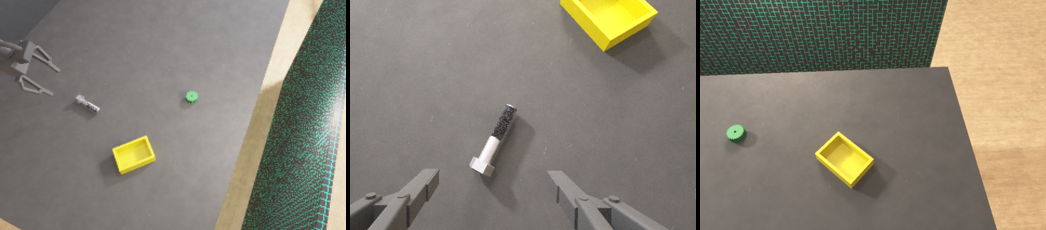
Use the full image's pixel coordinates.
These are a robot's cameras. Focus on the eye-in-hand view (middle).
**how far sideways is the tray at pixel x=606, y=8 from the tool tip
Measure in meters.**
right: 0.198 meters

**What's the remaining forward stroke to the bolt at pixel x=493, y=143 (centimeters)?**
~16.2 centimeters

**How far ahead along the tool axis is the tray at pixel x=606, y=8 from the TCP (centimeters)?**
~23.2 centimeters

